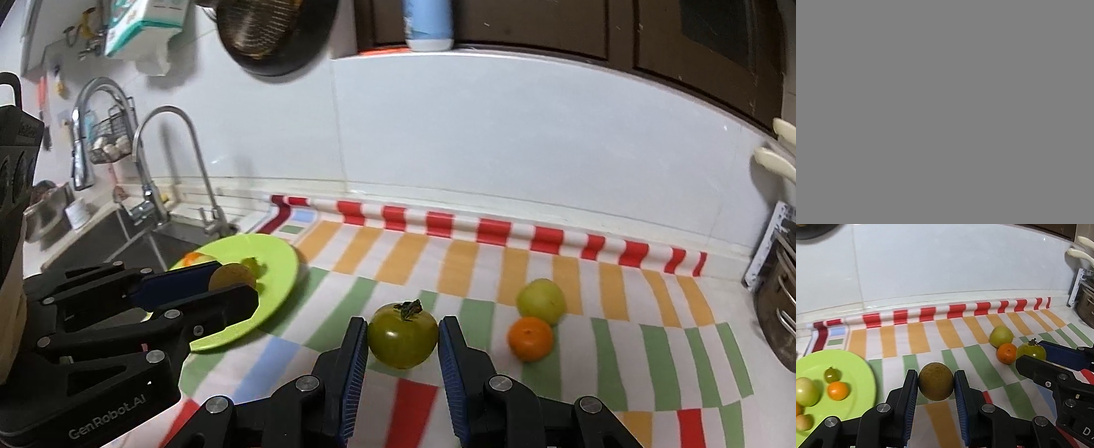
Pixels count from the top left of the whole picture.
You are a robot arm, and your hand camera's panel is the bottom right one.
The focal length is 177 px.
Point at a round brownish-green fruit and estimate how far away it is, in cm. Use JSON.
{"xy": [936, 385], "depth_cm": 11.0}
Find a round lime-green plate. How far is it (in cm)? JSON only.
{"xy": [860, 365], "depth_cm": 29.0}
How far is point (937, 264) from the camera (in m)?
0.384
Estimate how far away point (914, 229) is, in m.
0.324
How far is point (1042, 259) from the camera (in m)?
0.433
